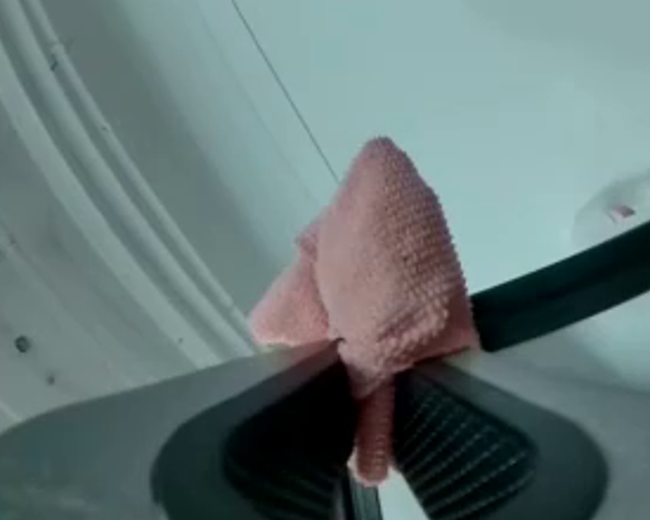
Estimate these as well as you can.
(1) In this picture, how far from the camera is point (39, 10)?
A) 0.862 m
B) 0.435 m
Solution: A)
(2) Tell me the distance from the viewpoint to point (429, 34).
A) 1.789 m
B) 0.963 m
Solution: B)
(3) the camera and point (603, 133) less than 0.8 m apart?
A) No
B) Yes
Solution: A)
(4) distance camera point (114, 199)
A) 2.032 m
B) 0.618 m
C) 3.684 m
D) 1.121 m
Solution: D)
